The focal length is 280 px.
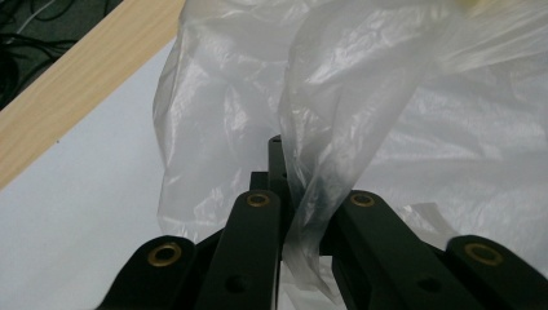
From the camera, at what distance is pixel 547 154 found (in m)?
0.165

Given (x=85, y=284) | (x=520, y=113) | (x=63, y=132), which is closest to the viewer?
(x=520, y=113)

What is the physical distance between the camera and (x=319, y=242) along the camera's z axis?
8.2 cm

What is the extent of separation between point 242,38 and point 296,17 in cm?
4.0

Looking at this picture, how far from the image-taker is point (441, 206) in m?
0.175

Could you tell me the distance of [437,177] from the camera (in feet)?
0.580

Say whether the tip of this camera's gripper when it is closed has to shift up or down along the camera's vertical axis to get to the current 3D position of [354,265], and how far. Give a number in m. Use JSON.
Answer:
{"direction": "down", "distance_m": 0.025}

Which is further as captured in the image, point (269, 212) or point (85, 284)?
point (85, 284)

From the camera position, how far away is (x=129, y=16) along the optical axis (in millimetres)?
288

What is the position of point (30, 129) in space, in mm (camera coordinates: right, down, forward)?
(-251, -26, 286)

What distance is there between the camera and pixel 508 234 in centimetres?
16.6

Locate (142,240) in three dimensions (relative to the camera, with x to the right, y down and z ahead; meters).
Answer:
(-0.103, 0.067, 0.220)

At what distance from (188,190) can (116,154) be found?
83 millimetres

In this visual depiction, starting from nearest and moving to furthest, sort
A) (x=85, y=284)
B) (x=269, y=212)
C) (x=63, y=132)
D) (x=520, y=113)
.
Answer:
(x=269, y=212) < (x=520, y=113) < (x=85, y=284) < (x=63, y=132)

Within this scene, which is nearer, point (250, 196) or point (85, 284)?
point (250, 196)

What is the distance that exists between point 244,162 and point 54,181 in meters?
0.180

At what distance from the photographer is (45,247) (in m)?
0.235

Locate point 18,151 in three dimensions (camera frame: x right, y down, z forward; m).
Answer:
(-0.260, -0.003, 0.283)

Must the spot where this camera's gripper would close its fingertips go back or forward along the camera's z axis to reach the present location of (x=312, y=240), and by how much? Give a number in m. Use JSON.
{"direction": "back", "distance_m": 0.031}

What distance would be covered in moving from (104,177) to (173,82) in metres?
0.105

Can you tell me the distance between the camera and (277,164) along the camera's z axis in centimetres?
9.8

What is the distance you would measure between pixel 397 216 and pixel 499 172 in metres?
0.147

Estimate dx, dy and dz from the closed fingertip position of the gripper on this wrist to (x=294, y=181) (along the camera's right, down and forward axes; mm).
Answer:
(-3, 7, -18)

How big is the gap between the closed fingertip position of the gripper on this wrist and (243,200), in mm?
40

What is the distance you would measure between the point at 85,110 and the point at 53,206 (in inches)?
3.77

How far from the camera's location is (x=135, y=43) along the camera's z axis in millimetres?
280

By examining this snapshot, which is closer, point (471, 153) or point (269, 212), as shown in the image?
point (269, 212)
